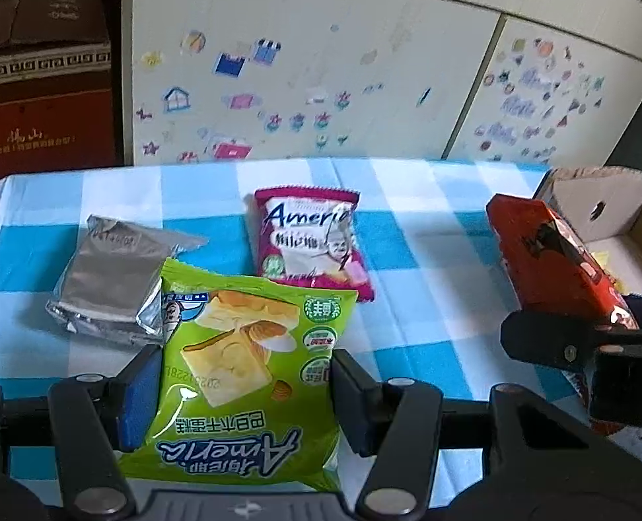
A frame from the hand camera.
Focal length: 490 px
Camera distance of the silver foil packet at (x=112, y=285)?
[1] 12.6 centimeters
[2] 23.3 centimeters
2
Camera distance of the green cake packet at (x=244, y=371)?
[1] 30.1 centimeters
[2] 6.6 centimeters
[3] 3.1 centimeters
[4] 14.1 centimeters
4
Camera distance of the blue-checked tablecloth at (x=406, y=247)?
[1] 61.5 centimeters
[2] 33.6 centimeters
2
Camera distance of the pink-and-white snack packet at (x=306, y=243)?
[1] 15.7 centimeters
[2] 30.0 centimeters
2
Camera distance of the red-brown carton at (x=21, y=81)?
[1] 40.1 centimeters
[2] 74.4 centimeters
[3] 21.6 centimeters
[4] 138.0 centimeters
1
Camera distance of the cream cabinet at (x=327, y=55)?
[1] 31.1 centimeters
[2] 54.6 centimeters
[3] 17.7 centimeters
1
